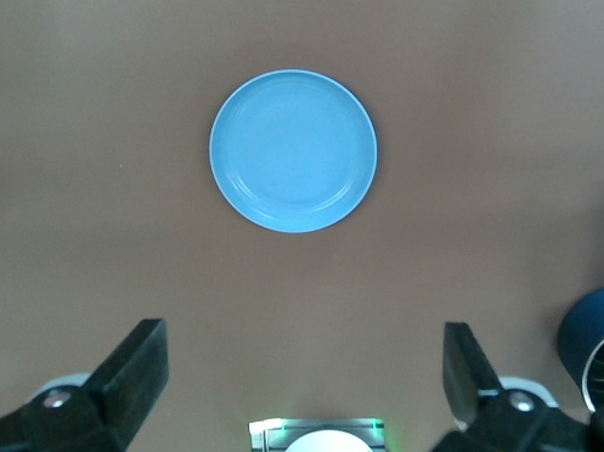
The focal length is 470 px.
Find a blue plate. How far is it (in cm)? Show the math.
Location: (293, 153)
Edges: (209, 151), (376, 151)
Span in the image = 376 - 209 = 167 px
True span ~ 19.9 cm
Distance = focal length * true span / span in the image = 470 * 19.9 / 167 = 56.0 cm
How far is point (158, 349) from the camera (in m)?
0.14
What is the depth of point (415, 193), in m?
0.60
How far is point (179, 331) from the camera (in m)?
0.64
